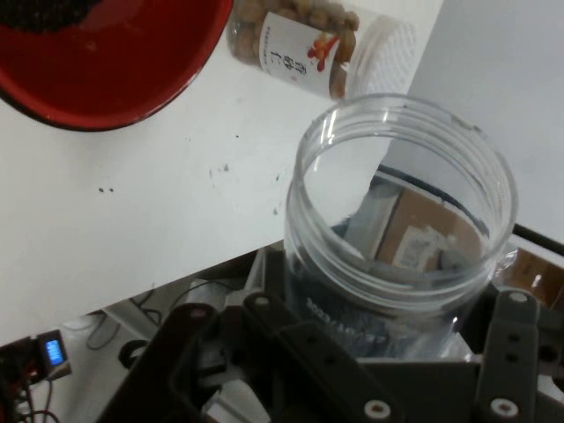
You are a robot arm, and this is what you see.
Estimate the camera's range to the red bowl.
27.7cm

